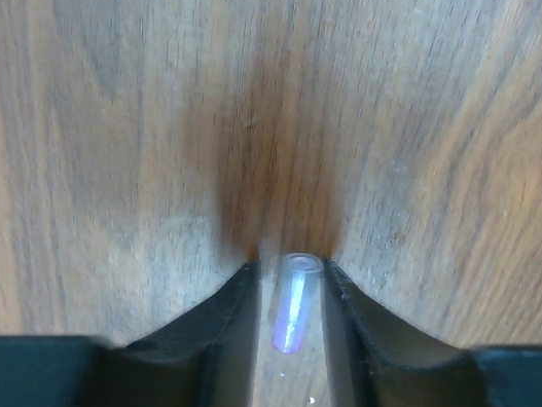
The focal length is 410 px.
Prompt: What's the depth to point 498,272? Answer in a sentence.
Response: It's 15.2 cm away.

Prompt: Work out which of point 491,52 and point 454,246 is closer to the camera. Answer in a sentence.
Response: The closer one is point 491,52.

Prompt: If I'm looking through this camera, how far away is point 215,37? Tell me briefly.
Response: About 12.0 cm from the camera.

Prompt: How much distance separates the camera from point 117,111? Tell me briefly.
Response: About 12.9 cm from the camera.

Prompt: Would point 390,20 be more than 20 cm from the camera in this shot?
Response: No.

Prompt: depth of point 224,124
Answer in a sentence.
Response: The camera is 13.1 cm from point 224,124.

Prompt: Measure the straight-line distance from point 498,272 to point 224,124. Tell me briefly.
Response: 11.8 cm or so.

